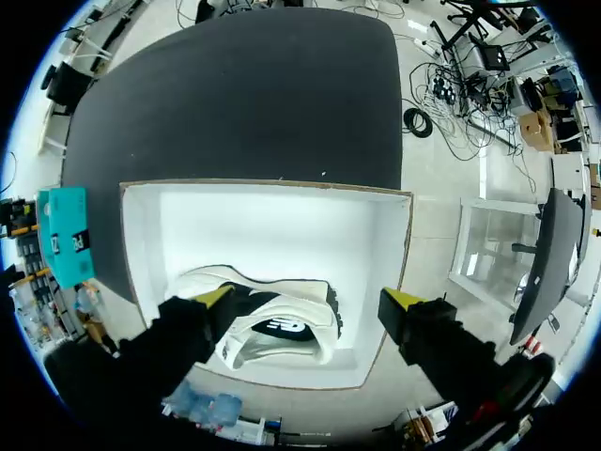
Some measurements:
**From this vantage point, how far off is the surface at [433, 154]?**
99.1 cm.

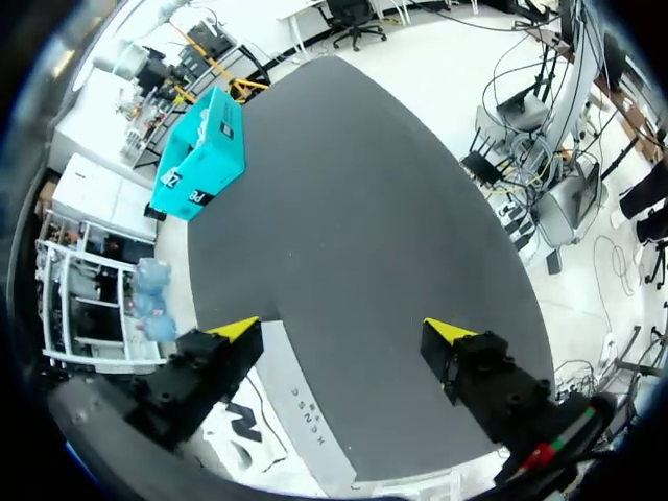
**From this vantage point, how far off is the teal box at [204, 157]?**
42.5 cm.

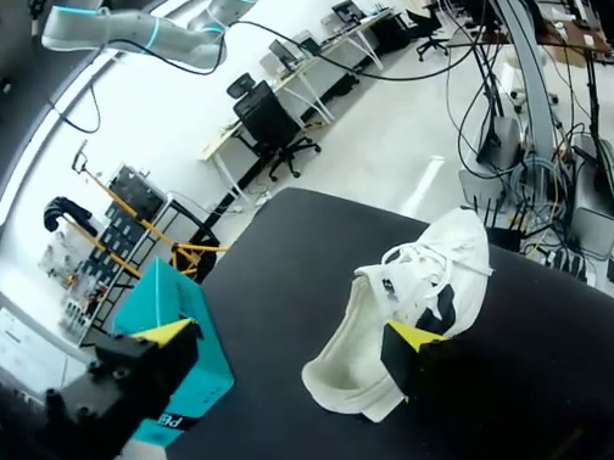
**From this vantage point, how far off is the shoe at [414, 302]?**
21.5 cm.

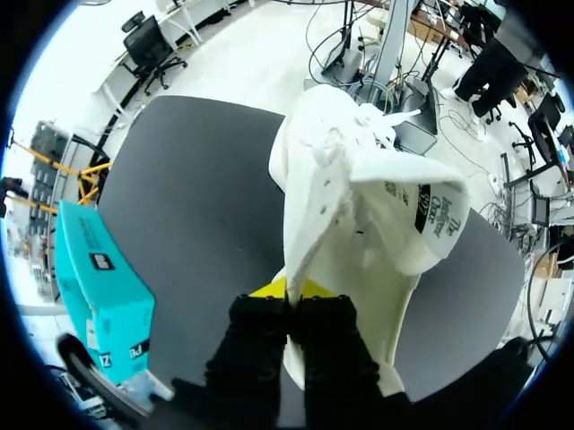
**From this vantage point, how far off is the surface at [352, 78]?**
80.9 cm.

